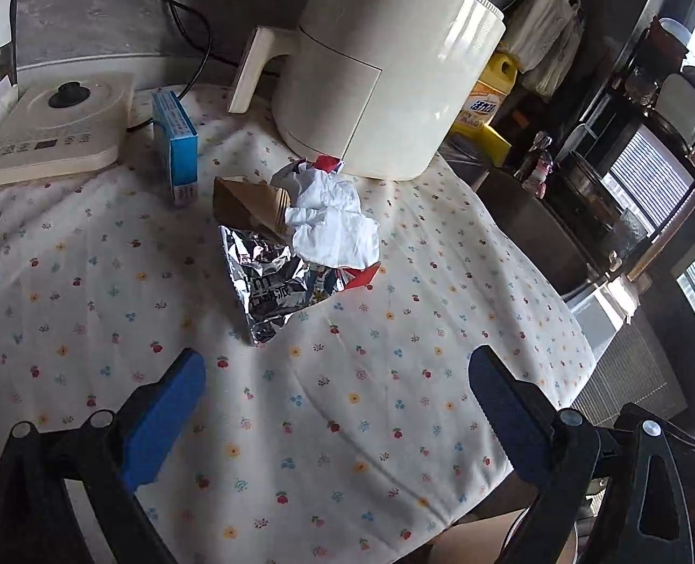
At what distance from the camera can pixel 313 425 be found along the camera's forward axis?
189 millimetres

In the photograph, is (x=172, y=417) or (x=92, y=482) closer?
(x=92, y=482)

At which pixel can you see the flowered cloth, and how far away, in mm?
(67,316), 157 mm

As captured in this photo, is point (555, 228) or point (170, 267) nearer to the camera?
point (170, 267)

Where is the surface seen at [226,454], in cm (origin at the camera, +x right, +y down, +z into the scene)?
(-6.3, 9.4, 15.2)

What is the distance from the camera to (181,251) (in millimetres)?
225

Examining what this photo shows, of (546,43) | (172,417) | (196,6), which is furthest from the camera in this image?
(546,43)

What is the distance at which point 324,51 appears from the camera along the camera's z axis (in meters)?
0.260

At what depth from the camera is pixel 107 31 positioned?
253 mm

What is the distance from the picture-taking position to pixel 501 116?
68.5cm

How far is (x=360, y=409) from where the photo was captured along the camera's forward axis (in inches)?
8.14

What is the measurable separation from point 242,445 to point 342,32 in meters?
0.334

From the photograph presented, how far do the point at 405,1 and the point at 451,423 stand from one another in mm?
350

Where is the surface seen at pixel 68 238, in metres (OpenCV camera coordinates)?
(-0.213, -0.028, 0.184)

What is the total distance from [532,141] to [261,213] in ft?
2.419

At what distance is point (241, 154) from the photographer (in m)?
0.308

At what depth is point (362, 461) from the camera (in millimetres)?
184

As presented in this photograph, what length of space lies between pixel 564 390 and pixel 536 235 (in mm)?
449
